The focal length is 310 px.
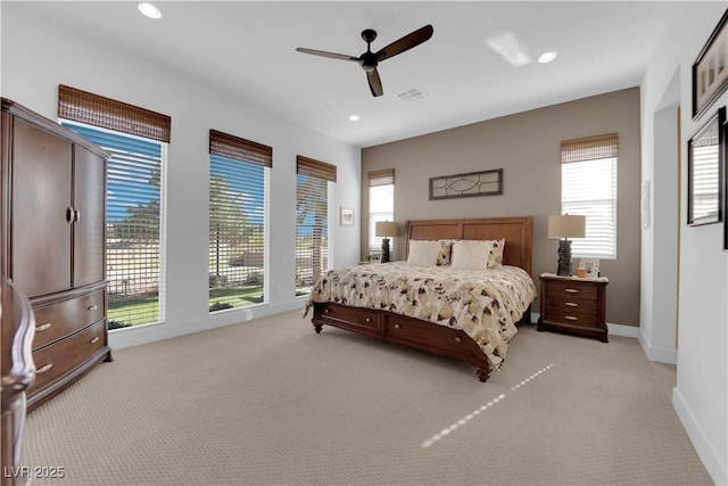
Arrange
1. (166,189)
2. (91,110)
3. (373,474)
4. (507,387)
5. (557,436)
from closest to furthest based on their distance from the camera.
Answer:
(373,474) → (557,436) → (507,387) → (91,110) → (166,189)

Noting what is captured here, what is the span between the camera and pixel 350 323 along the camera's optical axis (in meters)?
3.44

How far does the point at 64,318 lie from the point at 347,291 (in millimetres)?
2297

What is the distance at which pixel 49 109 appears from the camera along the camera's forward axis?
105 inches

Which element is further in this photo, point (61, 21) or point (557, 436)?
point (61, 21)

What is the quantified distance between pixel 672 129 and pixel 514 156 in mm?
1748

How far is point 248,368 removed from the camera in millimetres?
2711

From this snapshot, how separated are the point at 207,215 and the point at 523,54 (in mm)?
3843

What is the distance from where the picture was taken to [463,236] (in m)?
4.79

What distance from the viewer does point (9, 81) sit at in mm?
2447

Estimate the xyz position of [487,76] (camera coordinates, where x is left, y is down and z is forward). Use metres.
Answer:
(-1.37, -1.84, 3.47)

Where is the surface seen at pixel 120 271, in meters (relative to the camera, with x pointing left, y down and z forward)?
(2.48, 0.29, 3.18)

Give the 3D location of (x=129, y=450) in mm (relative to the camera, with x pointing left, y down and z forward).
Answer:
(1240, 1093, 1654)

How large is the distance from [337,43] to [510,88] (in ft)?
7.01

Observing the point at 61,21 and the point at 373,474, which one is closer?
the point at 373,474

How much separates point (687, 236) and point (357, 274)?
8.51 feet

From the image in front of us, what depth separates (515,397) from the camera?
7.29ft

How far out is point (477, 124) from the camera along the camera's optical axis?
188 inches

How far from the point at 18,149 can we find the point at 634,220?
553 centimetres

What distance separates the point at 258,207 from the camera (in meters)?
4.47

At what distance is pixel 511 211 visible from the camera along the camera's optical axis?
4469 millimetres

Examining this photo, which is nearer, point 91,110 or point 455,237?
point 91,110

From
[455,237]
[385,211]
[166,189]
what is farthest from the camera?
[385,211]
